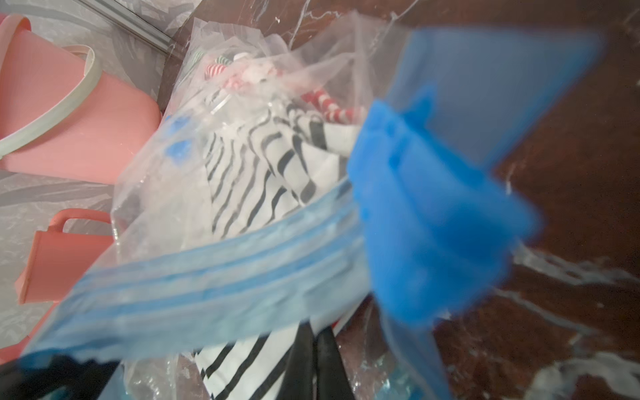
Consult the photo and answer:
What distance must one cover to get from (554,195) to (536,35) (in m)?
0.06

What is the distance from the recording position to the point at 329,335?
0.268ft

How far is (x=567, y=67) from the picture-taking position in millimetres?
85

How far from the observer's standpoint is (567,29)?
0.284ft

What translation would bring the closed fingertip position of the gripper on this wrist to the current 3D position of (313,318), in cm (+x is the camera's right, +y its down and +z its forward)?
(0.0, 0.4, 1.8)

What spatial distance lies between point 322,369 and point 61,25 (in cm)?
69.6

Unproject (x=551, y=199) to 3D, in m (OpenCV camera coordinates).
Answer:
(0.087, -0.001, 0.082)

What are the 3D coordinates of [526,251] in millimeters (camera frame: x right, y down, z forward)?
(80, 18, 83)

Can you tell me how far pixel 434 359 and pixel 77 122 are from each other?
46.1 centimetres

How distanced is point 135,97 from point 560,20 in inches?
19.76

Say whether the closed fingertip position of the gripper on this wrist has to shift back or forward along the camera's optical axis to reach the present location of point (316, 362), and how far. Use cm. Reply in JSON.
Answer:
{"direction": "back", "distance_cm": 1.9}

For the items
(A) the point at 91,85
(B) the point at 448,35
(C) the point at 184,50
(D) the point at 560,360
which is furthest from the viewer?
(C) the point at 184,50

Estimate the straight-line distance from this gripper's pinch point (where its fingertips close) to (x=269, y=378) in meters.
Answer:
0.06

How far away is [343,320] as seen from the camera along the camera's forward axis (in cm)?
12.2

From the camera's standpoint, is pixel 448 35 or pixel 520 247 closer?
pixel 520 247

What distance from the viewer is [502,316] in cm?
8.5

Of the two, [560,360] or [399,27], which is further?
[399,27]

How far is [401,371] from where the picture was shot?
0.10 metres

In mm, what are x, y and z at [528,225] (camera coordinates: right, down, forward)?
(82, 8, 84)

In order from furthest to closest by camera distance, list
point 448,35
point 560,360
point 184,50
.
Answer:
point 184,50, point 448,35, point 560,360

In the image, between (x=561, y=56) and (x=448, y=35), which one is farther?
(x=448, y=35)

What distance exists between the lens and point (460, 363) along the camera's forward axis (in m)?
0.09

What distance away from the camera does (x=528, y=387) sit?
7.8 centimetres

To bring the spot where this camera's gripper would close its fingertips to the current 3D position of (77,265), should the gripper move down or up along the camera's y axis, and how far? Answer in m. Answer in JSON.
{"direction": "down", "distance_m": 0.038}

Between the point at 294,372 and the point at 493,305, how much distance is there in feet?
0.26

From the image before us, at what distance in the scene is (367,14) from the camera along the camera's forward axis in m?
0.15

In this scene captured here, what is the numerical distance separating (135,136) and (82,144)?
0.214ft
